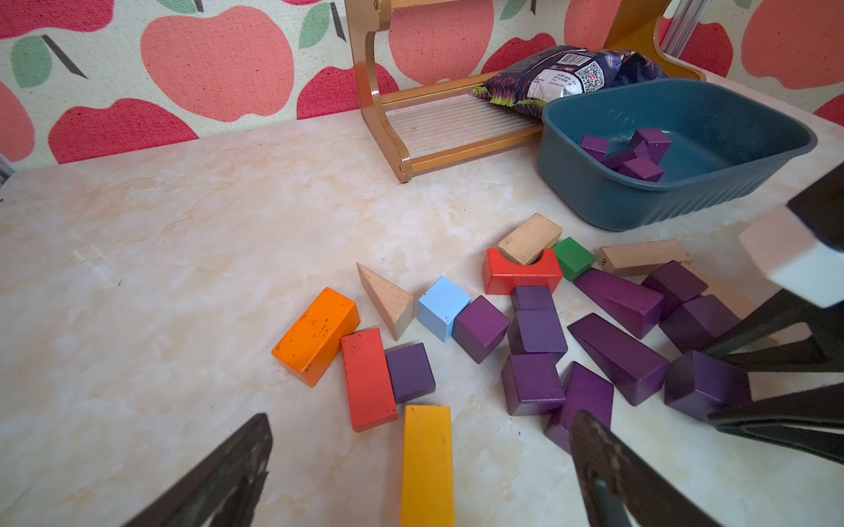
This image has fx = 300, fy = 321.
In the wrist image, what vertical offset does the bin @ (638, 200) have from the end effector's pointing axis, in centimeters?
Up 1.2 cm.
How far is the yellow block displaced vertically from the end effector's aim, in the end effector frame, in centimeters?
Down 8.9 cm.
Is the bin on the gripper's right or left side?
Right.
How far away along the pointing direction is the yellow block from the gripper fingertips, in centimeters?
3.9 cm.
